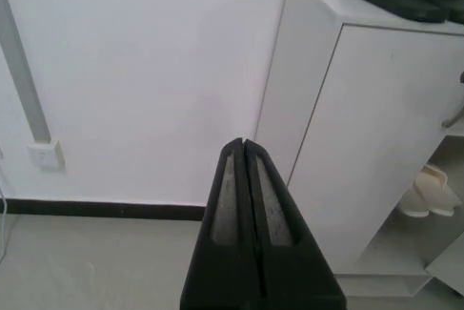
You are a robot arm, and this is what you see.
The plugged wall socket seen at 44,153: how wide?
about 8.6 cm

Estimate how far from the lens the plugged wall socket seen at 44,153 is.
about 86.5 cm

